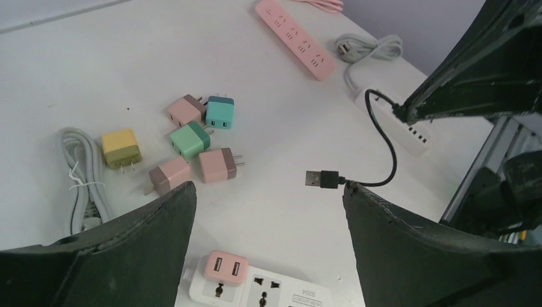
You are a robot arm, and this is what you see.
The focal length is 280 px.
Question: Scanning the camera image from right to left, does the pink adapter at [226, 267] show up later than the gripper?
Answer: yes

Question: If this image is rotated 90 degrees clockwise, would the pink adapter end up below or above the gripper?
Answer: above

